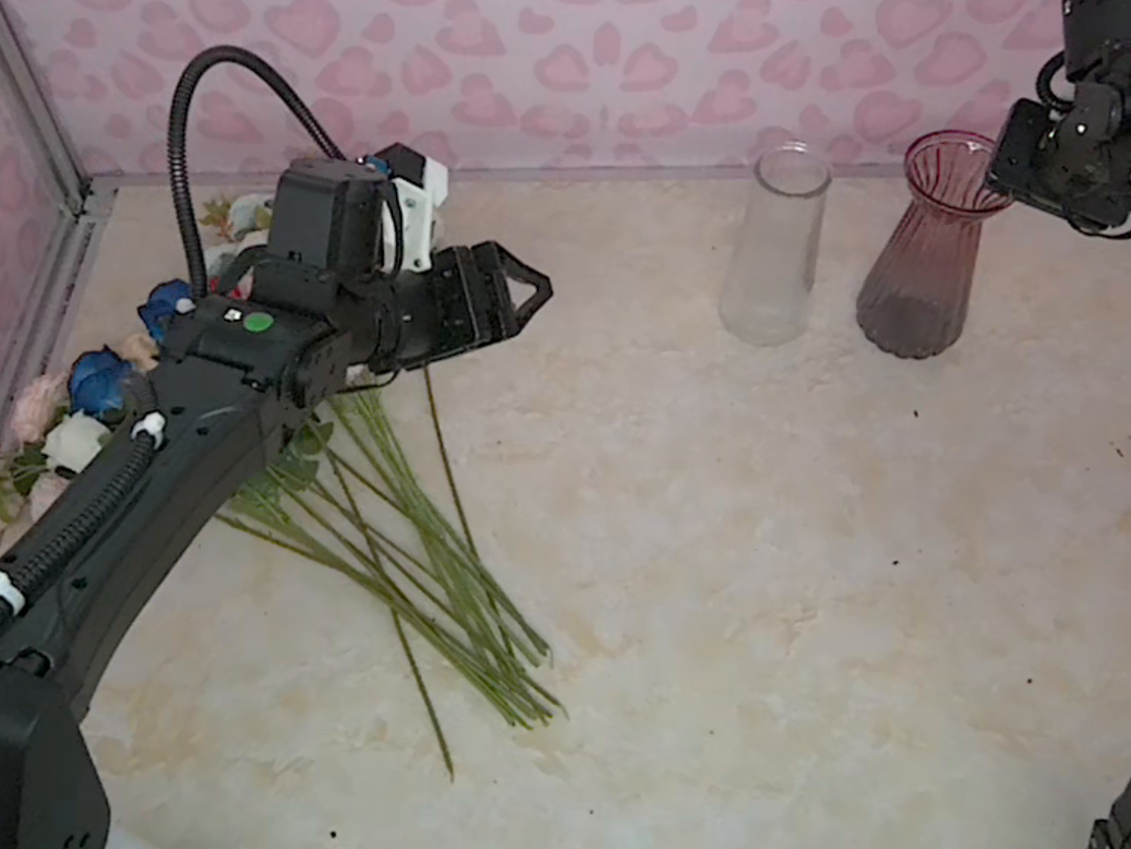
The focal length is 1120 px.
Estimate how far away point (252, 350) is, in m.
0.58
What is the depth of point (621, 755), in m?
0.85
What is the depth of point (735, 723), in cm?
86.4
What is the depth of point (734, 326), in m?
1.10
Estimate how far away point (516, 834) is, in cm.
81.2
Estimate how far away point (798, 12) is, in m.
1.11
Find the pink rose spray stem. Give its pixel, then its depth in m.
(348, 497), 0.967 m
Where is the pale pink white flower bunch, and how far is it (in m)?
(32, 477), 0.953 m
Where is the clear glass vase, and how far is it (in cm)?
(765, 293), 109.1 cm
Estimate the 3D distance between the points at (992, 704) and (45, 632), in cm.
72.0
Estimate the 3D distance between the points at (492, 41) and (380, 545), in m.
0.51
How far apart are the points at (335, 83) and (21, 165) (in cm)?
34.5
